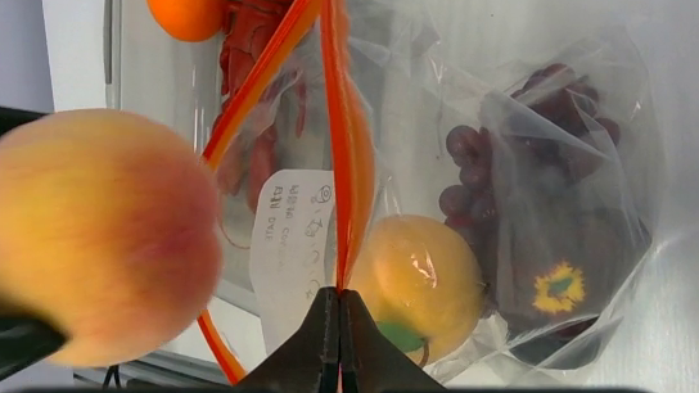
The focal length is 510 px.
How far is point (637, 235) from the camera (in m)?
0.298
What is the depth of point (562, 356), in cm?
32.6
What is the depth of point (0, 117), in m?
0.167
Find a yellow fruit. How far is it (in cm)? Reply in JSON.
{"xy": [81, 217], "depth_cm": 13.0}
